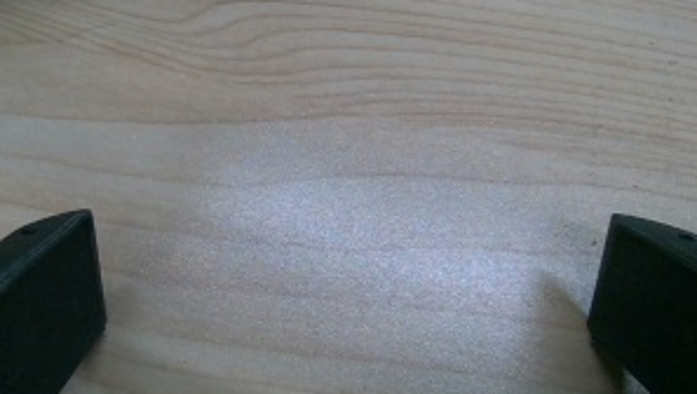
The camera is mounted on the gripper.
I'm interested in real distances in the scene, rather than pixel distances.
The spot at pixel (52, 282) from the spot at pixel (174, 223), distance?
4 centimetres
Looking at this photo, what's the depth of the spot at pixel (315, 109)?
12 centimetres
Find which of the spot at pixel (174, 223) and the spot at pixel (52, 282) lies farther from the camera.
the spot at pixel (174, 223)
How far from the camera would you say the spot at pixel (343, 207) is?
11 centimetres
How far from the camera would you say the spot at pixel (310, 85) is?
12 centimetres
